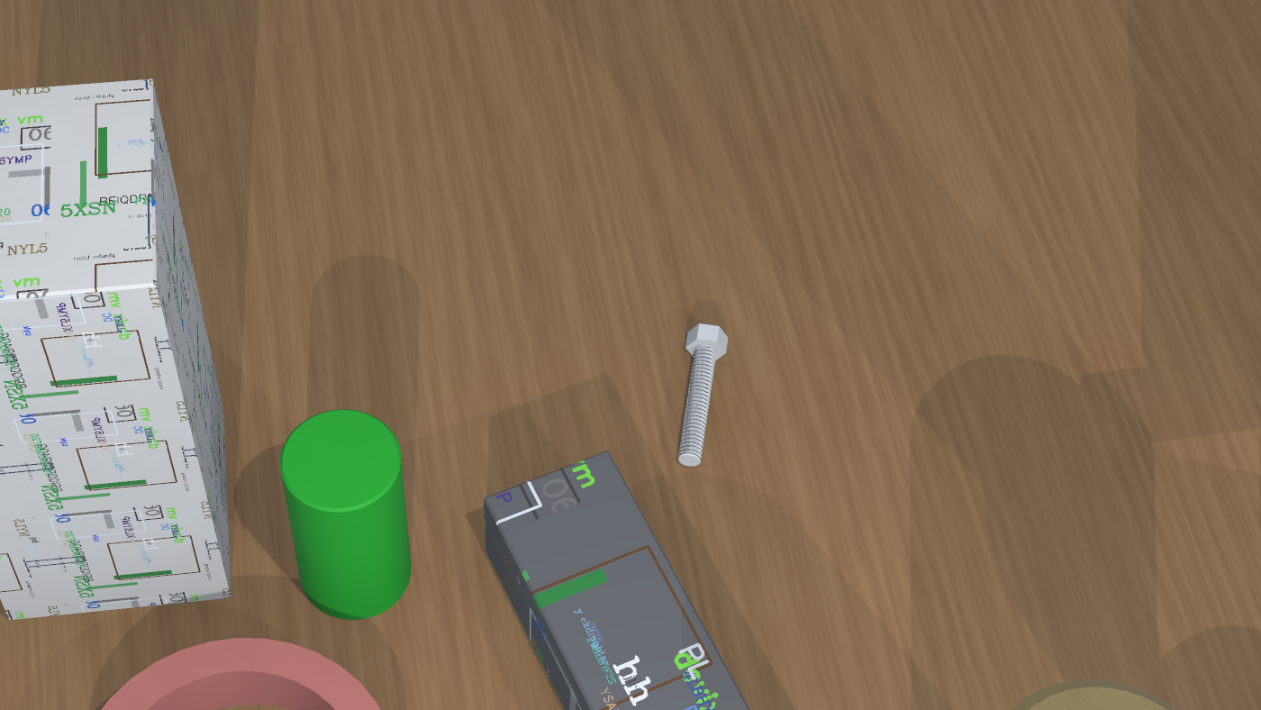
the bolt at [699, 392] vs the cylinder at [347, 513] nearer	The cylinder.
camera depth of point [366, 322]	78 centimeters.
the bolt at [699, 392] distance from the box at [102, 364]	23 centimeters.
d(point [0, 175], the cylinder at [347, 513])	14 centimeters.
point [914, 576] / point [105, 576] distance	26 centimeters.
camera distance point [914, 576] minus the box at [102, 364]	13 centimeters.
